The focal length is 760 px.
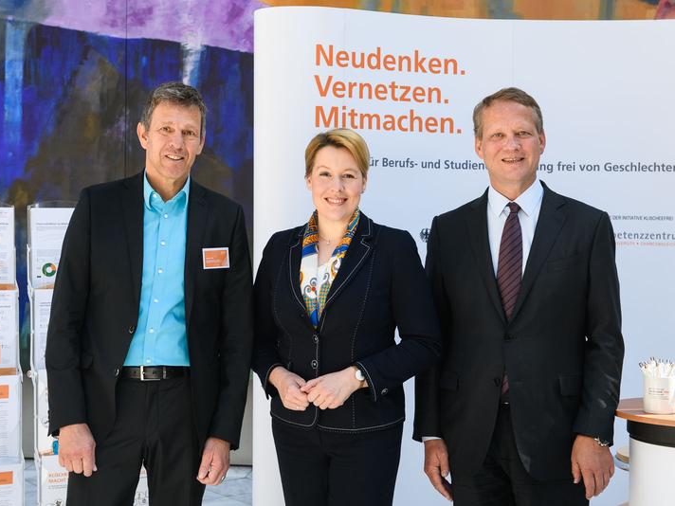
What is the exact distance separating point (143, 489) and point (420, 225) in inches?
79.1

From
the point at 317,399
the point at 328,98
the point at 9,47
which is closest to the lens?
the point at 317,399

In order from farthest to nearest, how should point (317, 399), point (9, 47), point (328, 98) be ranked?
1. point (9, 47)
2. point (328, 98)
3. point (317, 399)

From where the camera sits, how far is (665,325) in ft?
13.7

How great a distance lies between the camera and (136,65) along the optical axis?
18.8 ft

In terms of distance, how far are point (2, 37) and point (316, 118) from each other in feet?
10.3

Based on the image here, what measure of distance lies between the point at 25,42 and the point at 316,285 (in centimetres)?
433

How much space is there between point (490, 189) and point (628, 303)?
6.79 ft

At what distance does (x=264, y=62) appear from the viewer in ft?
12.7

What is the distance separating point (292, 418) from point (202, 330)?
1.36ft

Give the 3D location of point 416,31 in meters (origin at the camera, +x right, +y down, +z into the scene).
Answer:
(0.42, -1.16, 3.99)

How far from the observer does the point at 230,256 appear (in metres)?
2.57

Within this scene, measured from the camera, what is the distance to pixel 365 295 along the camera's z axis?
7.59ft

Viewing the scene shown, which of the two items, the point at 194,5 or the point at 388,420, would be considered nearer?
the point at 388,420

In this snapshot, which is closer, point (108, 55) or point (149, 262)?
point (149, 262)

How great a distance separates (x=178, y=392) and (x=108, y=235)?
55 cm

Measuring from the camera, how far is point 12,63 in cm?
568

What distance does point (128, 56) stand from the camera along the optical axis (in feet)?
18.8

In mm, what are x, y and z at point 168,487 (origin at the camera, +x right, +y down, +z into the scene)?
(-535, 741, 2413)

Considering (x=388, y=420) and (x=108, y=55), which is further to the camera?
(x=108, y=55)

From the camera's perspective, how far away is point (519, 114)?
2.43 meters

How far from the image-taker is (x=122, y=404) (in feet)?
7.78

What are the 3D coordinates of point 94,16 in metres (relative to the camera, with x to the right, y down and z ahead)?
(-1.82, -1.77, 5.71)
